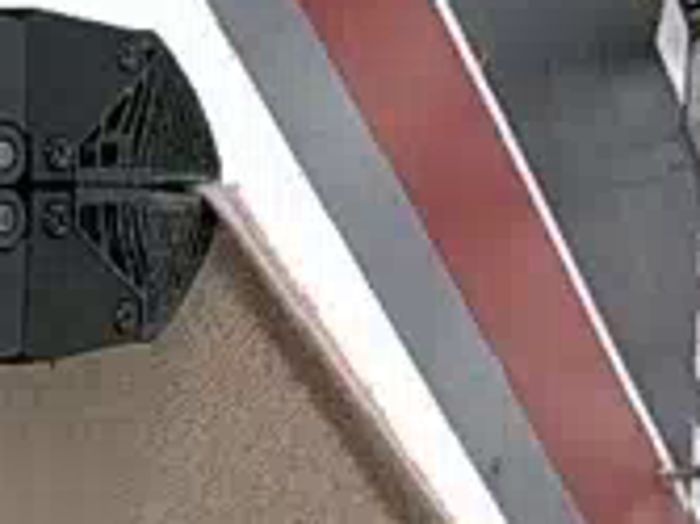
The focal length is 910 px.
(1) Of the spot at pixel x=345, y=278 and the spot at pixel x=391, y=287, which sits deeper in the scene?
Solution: The spot at pixel x=391, y=287.
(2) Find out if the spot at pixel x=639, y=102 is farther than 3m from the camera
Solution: Yes.
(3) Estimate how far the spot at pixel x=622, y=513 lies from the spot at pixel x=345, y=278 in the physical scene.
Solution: 2.84m.
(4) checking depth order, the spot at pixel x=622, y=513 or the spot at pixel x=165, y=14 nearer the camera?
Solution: The spot at pixel x=165, y=14.
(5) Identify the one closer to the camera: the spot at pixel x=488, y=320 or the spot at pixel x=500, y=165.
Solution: The spot at pixel x=488, y=320.
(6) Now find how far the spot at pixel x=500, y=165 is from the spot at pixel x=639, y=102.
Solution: 2.64m.
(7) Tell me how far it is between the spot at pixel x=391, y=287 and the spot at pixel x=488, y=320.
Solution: 0.53m.
